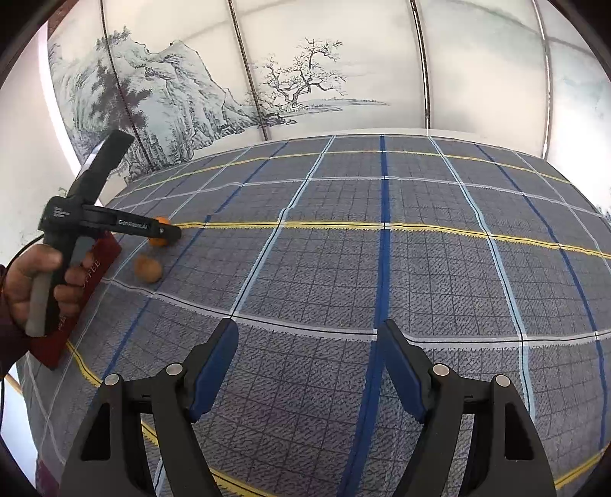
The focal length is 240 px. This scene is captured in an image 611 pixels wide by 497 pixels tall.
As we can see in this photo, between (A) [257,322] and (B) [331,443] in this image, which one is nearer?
(B) [331,443]

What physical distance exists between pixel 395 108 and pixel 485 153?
0.31 m

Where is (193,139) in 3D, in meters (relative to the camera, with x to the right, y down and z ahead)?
(-0.391, -0.413, 0.674)

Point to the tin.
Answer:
(97,278)

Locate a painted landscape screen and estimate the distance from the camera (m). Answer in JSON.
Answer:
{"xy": [286, 84], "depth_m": 0.536}

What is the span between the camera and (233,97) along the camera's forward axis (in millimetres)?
576

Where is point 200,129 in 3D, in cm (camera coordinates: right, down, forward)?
(-35.6, -43.6, 64.8)

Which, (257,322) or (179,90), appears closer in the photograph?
(257,322)

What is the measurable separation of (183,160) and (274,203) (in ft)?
2.25

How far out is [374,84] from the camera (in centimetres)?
48.8

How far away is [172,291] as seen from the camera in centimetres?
19.7

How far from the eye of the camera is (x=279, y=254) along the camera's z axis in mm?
206

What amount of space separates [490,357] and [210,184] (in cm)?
45.0

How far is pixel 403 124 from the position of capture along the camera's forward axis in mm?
548

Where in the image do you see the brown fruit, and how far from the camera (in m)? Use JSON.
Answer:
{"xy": [148, 268], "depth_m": 0.204}

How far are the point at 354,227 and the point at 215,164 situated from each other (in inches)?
16.29

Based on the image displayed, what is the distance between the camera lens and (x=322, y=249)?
20.0cm

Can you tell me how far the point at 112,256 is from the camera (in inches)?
10.68

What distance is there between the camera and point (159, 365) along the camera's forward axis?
0.14 meters

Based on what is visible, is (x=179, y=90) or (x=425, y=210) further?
(x=179, y=90)
